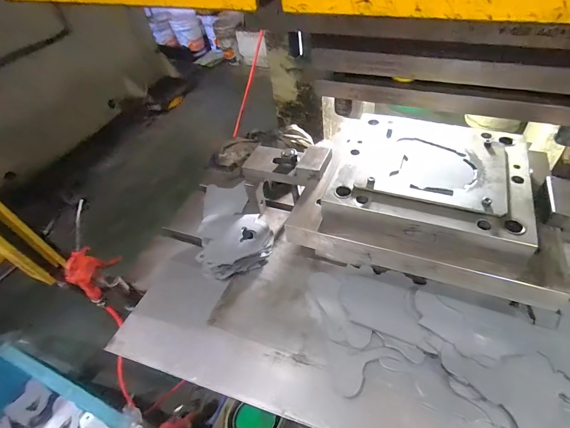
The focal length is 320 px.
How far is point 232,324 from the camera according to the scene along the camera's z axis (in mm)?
620

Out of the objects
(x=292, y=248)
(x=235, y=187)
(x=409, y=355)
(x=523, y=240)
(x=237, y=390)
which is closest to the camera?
(x=523, y=240)

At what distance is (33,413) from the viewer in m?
1.265

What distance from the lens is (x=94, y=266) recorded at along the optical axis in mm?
702

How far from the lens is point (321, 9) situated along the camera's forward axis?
24.0cm

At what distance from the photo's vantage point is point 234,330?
0.614 metres

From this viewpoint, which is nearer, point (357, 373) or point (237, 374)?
point (357, 373)

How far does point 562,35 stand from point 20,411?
1770mm

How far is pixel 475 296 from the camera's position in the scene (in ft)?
1.768

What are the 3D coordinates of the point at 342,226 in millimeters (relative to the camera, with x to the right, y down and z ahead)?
(98, 21, 534)

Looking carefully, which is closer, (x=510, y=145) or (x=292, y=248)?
(x=510, y=145)

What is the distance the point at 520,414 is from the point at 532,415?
0.016 m

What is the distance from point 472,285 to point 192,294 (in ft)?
1.679

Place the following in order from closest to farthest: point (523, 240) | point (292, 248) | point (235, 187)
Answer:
point (523, 240), point (292, 248), point (235, 187)

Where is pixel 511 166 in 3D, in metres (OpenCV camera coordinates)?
(0.396, -0.082, 0.526)

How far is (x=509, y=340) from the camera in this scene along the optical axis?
19.03 inches

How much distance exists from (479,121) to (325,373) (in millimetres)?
1399

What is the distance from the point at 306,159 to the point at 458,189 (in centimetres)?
28.9

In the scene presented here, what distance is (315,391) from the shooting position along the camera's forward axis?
51.4 cm

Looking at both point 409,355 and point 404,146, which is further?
point 404,146

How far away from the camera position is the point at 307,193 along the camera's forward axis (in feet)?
2.012

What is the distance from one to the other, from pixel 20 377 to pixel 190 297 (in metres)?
1.056

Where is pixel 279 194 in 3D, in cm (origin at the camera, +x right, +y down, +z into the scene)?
(-1.0, -4.9, 83.5)
